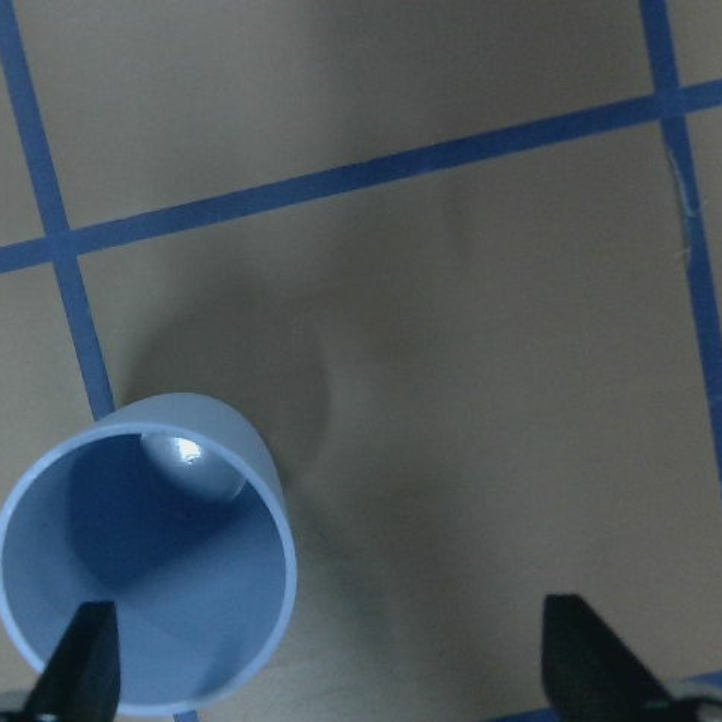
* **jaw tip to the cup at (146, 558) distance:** 9.8 cm
